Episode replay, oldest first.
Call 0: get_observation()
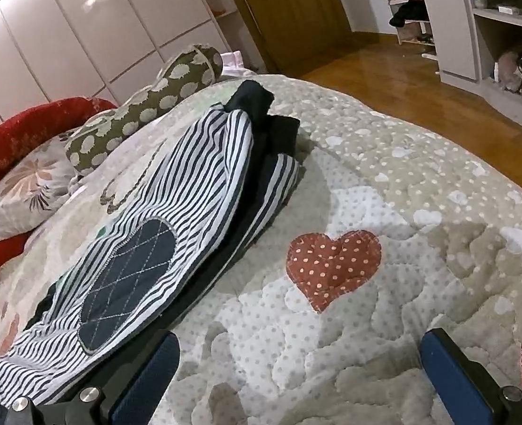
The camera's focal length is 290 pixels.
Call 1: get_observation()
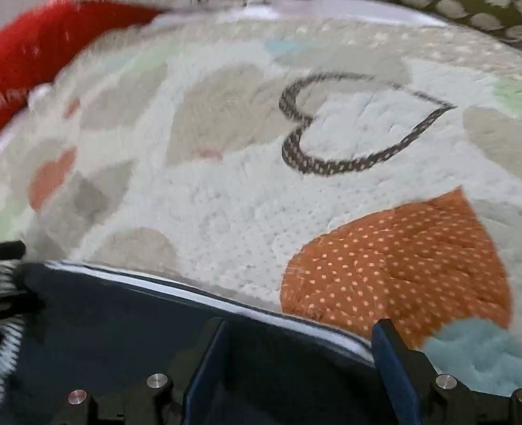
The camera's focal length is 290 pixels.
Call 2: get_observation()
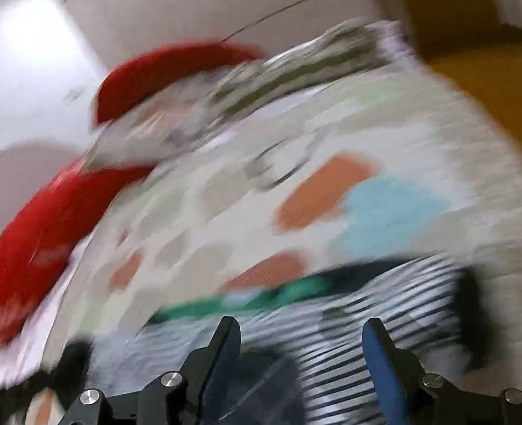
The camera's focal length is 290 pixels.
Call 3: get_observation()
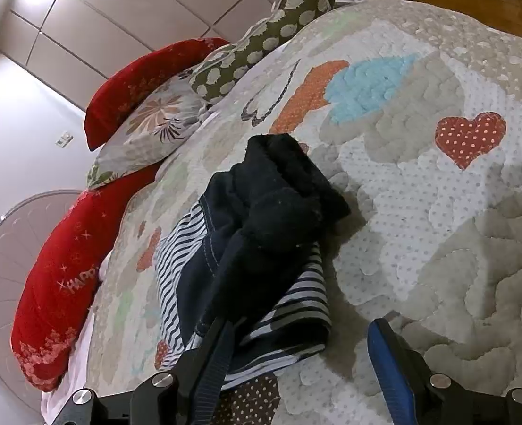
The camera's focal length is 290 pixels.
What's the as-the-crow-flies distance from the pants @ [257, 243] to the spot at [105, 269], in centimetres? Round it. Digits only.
80

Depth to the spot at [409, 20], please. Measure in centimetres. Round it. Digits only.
24

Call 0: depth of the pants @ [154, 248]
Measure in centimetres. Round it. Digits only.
18

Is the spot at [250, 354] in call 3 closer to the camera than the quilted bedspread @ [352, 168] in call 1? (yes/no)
yes

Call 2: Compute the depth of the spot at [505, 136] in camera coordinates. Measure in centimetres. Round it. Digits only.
22

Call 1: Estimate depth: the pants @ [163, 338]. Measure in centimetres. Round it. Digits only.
13

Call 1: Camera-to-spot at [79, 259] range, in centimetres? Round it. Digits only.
18

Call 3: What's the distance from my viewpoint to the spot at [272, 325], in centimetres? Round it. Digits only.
13

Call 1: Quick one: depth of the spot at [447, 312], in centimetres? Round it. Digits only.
10

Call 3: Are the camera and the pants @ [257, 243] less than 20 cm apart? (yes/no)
yes

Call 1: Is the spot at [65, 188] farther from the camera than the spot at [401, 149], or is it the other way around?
spot at [65, 188]

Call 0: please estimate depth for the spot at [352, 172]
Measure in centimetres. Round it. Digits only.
17

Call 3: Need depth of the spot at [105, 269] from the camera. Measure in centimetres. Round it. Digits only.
77

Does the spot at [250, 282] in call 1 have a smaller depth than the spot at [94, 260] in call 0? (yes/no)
yes

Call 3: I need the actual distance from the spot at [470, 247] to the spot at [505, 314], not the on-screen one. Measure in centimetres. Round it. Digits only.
3

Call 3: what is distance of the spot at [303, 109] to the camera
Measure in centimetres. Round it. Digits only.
29

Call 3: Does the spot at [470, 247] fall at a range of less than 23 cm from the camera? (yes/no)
yes

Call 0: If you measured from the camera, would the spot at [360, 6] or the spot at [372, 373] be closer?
spot at [372, 373]

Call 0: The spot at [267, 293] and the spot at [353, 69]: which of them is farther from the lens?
spot at [353, 69]

